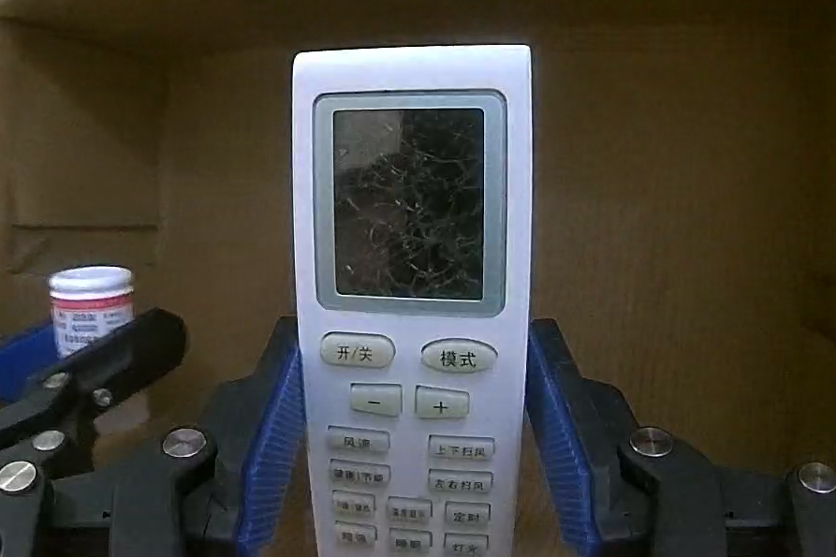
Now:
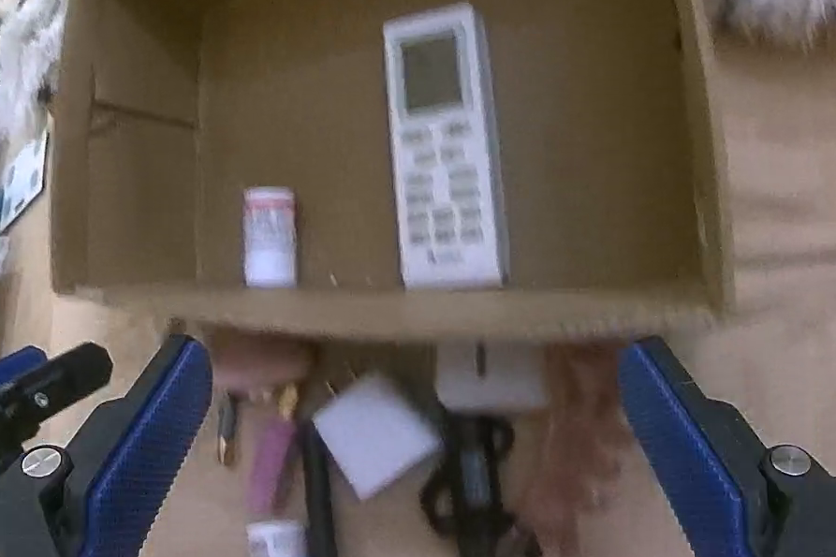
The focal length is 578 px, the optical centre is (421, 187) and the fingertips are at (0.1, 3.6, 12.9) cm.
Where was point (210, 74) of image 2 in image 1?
[176, 155]
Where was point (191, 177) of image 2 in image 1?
[149, 293]
